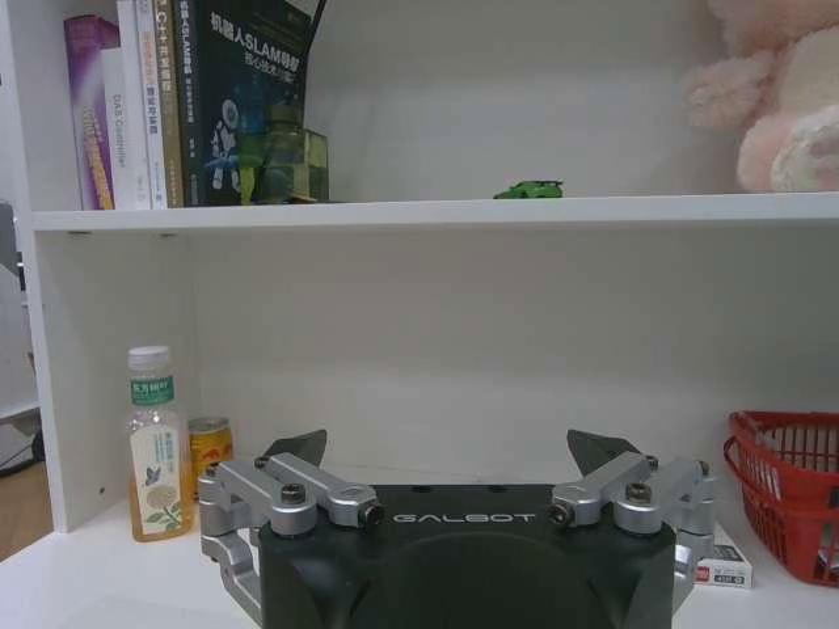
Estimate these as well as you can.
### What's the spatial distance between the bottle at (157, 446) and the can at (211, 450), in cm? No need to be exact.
Close to 9 centimeters.

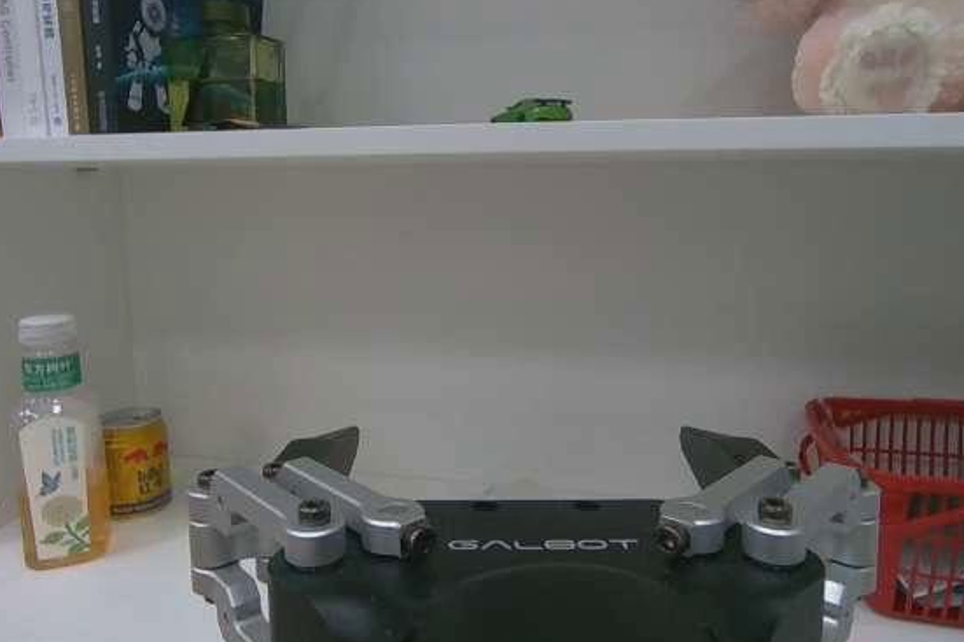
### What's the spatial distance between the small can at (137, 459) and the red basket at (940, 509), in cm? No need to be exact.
Close to 65 centimeters.

